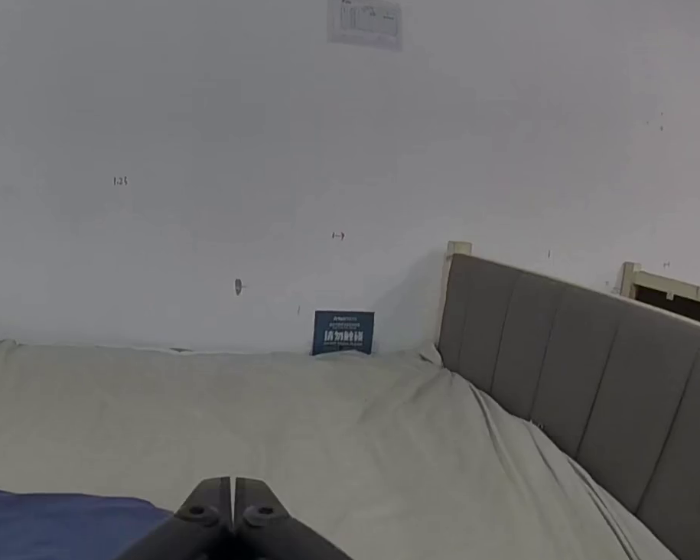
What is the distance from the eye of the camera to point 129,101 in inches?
39.72

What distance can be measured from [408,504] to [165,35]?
1227 mm

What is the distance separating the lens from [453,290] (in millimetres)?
1181

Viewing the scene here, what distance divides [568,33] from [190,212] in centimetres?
144.3

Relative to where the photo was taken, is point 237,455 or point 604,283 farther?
point 604,283

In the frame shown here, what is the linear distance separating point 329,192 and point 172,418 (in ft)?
2.418

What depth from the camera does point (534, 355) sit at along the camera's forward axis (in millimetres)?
799

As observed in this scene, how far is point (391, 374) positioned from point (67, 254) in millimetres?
934

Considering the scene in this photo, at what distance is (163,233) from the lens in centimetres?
109.3

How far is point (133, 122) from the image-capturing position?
1.021 m

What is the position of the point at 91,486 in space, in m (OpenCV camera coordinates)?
(-0.343, 0.291, 0.478)

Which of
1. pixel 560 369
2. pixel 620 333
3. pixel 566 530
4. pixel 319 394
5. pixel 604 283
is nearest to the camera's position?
pixel 566 530

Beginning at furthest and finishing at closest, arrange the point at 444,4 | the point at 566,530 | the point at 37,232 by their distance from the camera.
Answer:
1. the point at 444,4
2. the point at 37,232
3. the point at 566,530

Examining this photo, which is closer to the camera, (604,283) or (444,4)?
(444,4)

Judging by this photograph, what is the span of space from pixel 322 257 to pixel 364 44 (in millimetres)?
629

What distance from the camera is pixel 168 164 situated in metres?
1.067

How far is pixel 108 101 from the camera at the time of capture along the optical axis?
992 millimetres

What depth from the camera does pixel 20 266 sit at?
99.3 cm

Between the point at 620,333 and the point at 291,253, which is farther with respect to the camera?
the point at 291,253

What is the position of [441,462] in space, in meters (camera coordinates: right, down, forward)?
(0.161, 0.291, 0.670)

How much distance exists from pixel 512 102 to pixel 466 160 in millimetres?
272

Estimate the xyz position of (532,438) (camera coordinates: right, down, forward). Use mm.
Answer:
(333, 269, 707)

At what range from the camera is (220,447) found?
646 mm
